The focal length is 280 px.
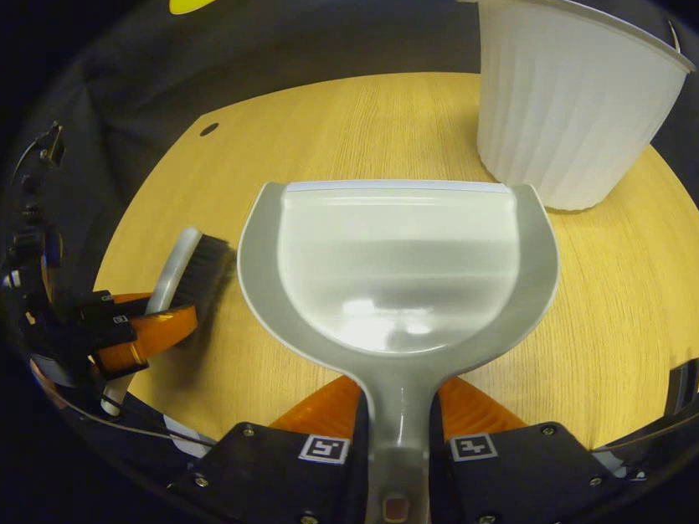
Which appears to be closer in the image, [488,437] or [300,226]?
[488,437]

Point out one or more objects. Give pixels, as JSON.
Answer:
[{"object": "dustpan", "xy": [399, 268]}]

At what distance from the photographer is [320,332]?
157 millimetres

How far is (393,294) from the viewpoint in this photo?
0.159 metres

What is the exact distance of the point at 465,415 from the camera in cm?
8.6

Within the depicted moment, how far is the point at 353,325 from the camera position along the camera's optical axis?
15.7cm

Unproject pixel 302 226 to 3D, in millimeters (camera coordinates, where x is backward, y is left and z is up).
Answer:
(-180, 32, 27)

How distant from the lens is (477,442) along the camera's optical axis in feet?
0.204

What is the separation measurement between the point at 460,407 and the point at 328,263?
0.397 ft

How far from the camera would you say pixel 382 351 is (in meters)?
0.149

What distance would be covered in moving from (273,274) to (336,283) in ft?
0.135

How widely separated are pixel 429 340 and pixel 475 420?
0.068 meters

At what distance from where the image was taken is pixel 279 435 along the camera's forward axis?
7.5 cm

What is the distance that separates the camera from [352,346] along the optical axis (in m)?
0.153

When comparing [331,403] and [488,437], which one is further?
[331,403]

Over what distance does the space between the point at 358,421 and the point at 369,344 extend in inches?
2.51

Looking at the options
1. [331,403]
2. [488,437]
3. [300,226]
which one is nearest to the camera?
[488,437]

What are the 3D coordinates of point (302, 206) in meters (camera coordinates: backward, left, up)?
(-0.182, 0.034, 0.043)
